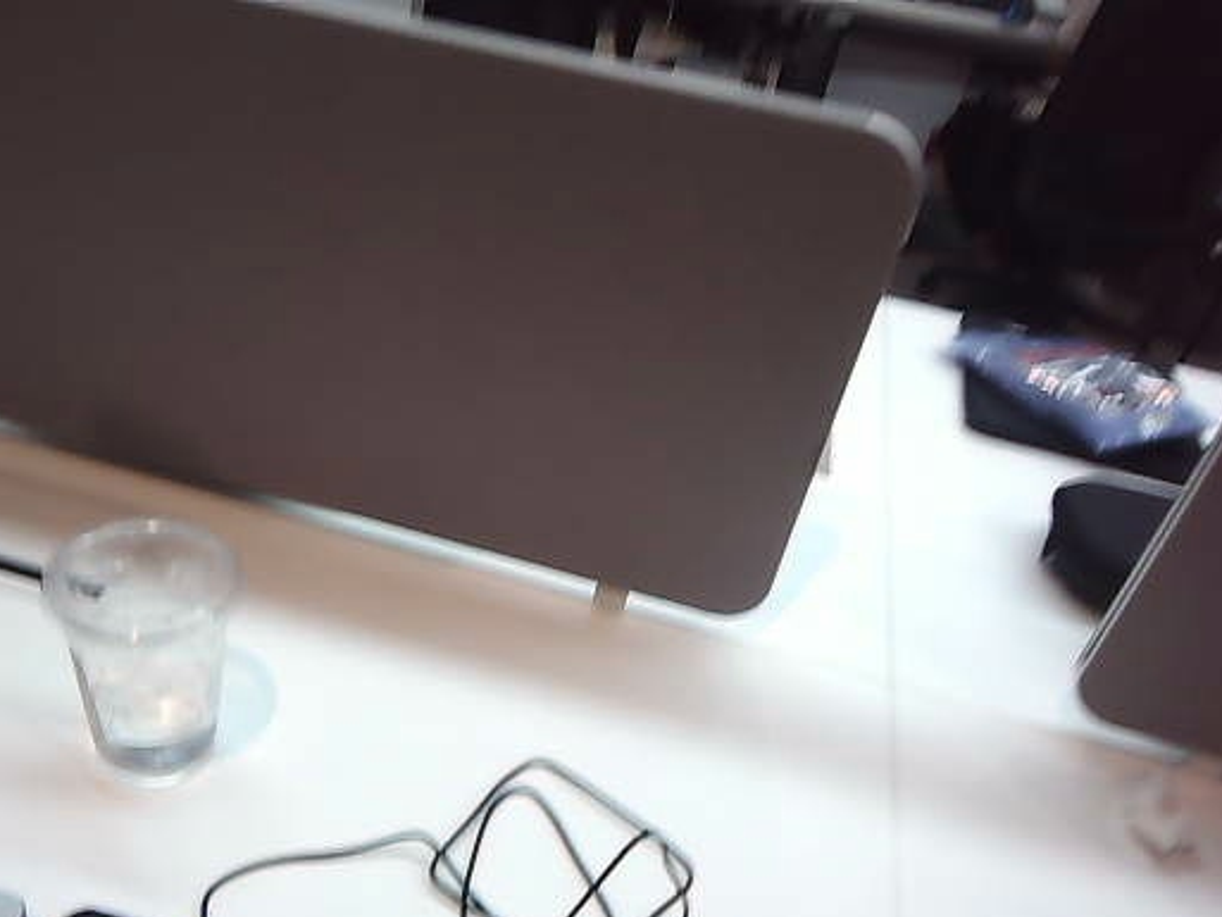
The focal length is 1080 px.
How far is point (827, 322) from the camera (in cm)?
60.9
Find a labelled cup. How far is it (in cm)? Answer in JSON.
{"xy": [139, 594], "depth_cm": 54.4}
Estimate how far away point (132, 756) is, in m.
0.585
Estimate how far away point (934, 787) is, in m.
0.677
